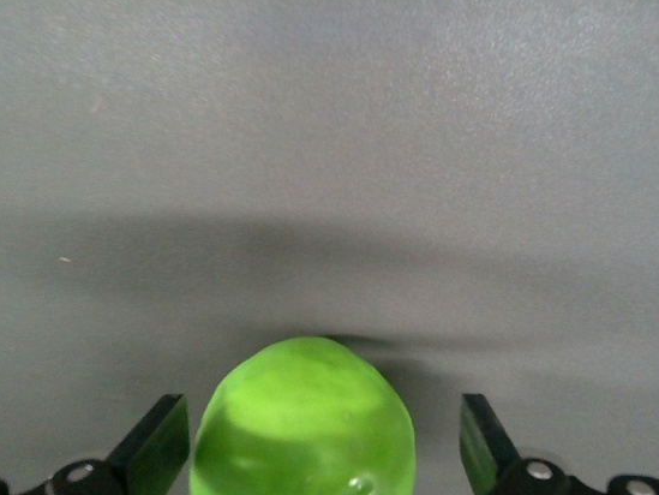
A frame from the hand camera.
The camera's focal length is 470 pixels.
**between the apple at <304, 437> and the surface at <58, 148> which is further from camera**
the surface at <58, 148>

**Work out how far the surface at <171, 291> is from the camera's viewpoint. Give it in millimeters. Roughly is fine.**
191 millimeters

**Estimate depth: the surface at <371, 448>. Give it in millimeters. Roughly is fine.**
128 millimeters

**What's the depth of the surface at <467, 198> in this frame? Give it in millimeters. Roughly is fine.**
176 millimeters

